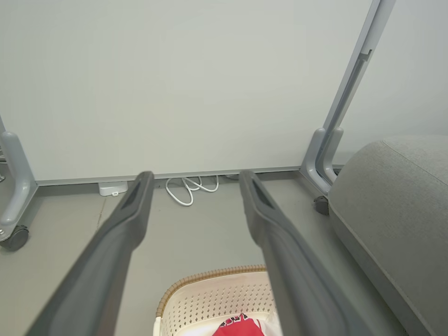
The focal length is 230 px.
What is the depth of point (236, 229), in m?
0.695
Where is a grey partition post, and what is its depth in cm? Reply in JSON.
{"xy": [317, 164], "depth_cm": 89.8}
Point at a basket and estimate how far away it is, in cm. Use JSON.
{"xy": [217, 294], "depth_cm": 43.2}
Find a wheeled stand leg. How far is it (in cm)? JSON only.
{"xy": [11, 232], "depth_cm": 54.2}
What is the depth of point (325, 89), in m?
0.709
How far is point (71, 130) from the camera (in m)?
0.613
